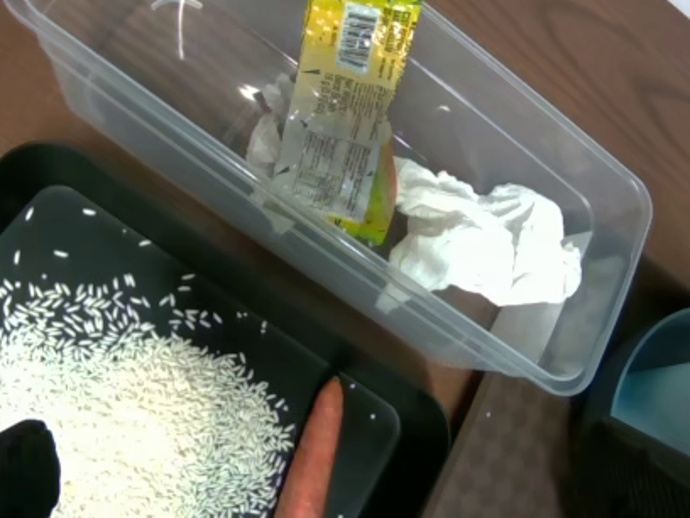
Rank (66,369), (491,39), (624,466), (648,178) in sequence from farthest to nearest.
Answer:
(648,178), (491,39), (66,369), (624,466)

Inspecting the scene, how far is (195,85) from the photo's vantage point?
0.327 metres

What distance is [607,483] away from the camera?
3.36 inches

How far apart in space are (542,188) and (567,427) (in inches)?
6.34

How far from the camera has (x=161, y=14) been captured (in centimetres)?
32.7

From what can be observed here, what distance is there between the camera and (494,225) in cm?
31.5

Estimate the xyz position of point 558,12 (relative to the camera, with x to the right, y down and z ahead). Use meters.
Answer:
(0.172, -0.199, 0.450)

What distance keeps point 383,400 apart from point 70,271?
191mm

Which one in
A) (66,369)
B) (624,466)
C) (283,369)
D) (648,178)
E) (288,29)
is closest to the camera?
(624,466)

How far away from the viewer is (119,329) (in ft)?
0.934

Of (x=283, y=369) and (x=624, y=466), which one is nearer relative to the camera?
(x=624, y=466)

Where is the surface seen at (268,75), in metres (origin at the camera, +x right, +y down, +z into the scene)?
(-0.049, -0.117, 0.345)

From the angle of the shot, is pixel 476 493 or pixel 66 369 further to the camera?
pixel 476 493

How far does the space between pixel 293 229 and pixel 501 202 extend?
13.5cm

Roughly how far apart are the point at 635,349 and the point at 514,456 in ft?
0.331

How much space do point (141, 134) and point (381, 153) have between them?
0.121 metres

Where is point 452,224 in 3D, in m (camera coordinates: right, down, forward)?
(0.059, -0.019, 0.311)

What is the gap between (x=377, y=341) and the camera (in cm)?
34.0

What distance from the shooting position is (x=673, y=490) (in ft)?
0.232

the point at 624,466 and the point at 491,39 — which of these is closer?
the point at 624,466

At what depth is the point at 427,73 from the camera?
310mm

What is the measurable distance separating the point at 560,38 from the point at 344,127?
26.7 cm

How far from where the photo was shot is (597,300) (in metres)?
0.298
